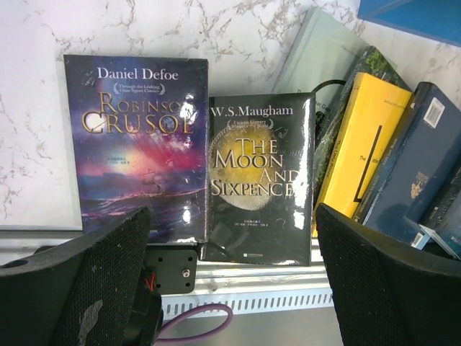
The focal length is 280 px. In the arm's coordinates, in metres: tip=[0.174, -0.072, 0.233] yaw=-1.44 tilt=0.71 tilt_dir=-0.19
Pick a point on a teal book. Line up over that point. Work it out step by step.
Teal book: pixel (325, 50)
Going straight down, the gripper lands at: (190, 157)
Offset right in the image ≈ 0.179 m
Offset up in the image ≈ 0.129 m
Image right, in the arm's axes = (cos(yaw), sin(yaw)) = (cos(-1.44), sin(-1.44)) = (0.130, -0.991)
Image up, in the arm's axes = (-sin(yaw), cos(yaw)) = (0.991, 0.130)
Move = offset right × image right + offset up × image up = 0.179 × (0.130, -0.991) + 0.129 × (0.991, 0.130) = (0.151, -0.161) m
New position = tip + move = (0.174, -0.072) + (0.151, -0.161) = (0.325, -0.233) m
Distance to move = √(0.151² + (-0.161)²) = 0.221 m
Lined up to begin with (within 0.02 m)? 0.221 ≥ 0.02, so no
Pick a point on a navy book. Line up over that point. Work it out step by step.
Navy book: pixel (138, 109)
Going straight down, the gripper lands at: (190, 157)
Offset right in the image ≈ -0.054 m
Offset up in the image ≈ 0.055 m
Image right, in the arm's axes = (cos(yaw), sin(yaw)) = (cos(-1.44), sin(-1.44)) = (0.130, -0.991)
Image up, in the arm's axes = (-sin(yaw), cos(yaw)) = (0.991, 0.130)
Move = offset right × image right + offset up × image up = -0.054 × (0.130, -0.991) + 0.055 × (0.991, 0.130) = (0.047, 0.061) m
New position = tip + move = (0.174, -0.072) + (0.047, 0.061) = (0.221, -0.011) m
Distance to move = √(0.047² + 0.061²) = 0.077 m
Lined up to begin with (within 0.02 m)? 0.077 ≥ 0.02, so no
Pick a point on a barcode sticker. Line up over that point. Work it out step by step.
Barcode sticker: pixel (436, 108)
Going straight down, the gripper lands at: (190, 157)
Offset right in the image ≈ 0.329 m
Offset up in the image ≈ 0.055 m
Image right, in the arm's axes = (cos(yaw), sin(yaw)) = (cos(-1.44), sin(-1.44)) = (0.130, -0.991)
Image up, in the arm's axes = (-sin(yaw), cos(yaw)) = (0.991, 0.130)
Move = offset right × image right + offset up × image up = 0.329 × (0.130, -0.991) + 0.055 × (0.991, 0.130) = (0.097, -0.319) m
New position = tip + move = (0.174, -0.072) + (0.097, -0.319) = (0.271, -0.391) m
Distance to move = √(0.097² + (-0.319)²) = 0.333 m
Lined up to begin with (within 0.02 m)? 0.333 ≥ 0.02, so no
